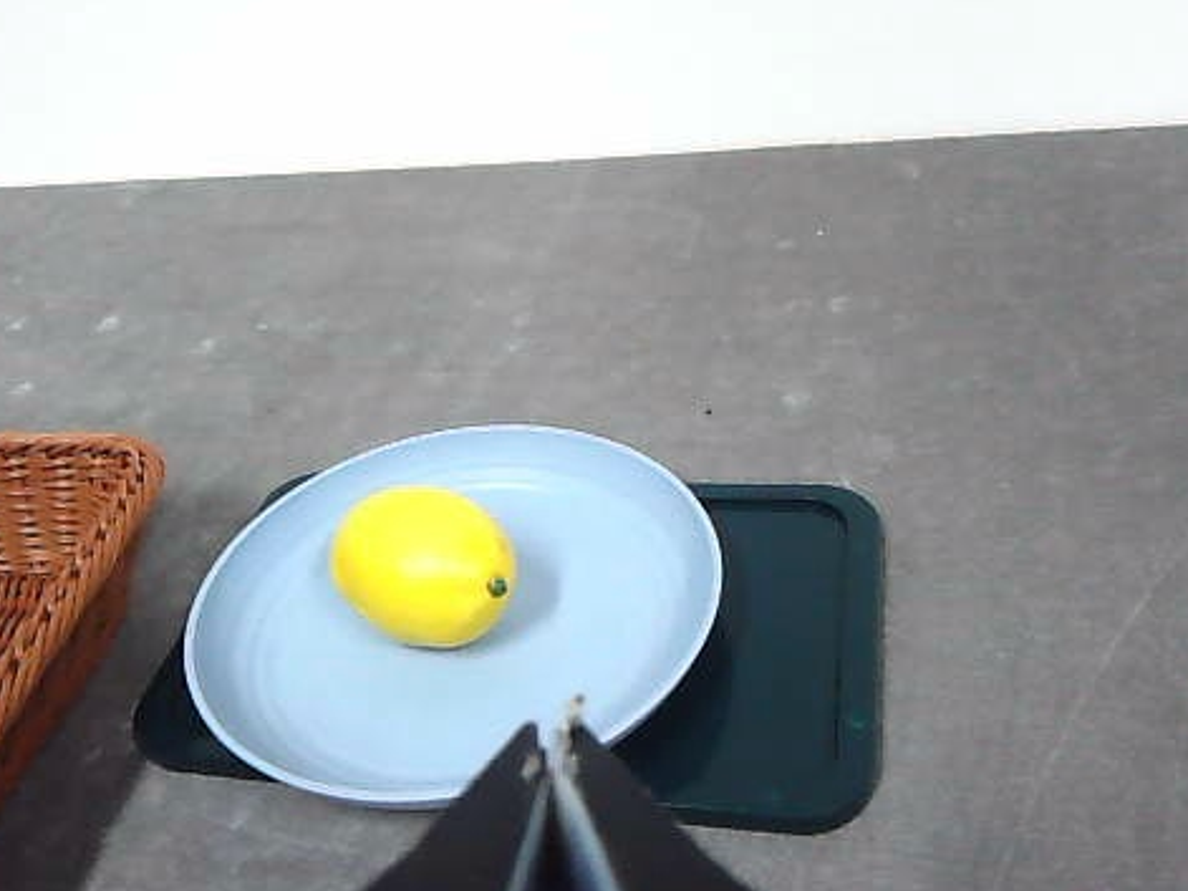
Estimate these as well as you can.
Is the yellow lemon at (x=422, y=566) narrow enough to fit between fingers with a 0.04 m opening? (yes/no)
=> no
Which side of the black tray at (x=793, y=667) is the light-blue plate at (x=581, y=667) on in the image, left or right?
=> left
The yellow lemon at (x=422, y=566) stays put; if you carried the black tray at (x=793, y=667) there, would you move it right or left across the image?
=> left
